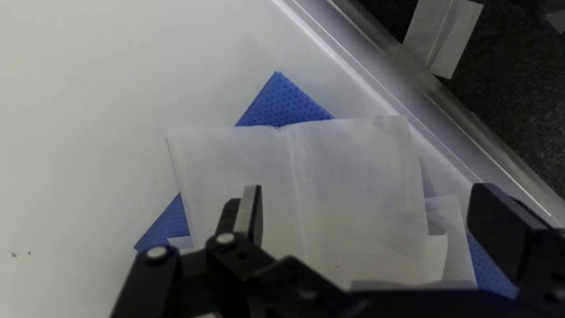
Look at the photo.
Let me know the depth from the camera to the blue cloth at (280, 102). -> Roughly 214 mm
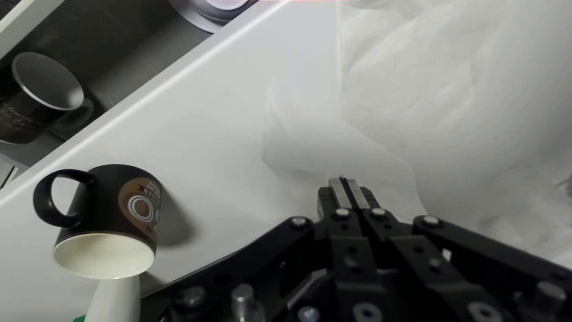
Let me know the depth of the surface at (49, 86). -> Roughly 415 mm
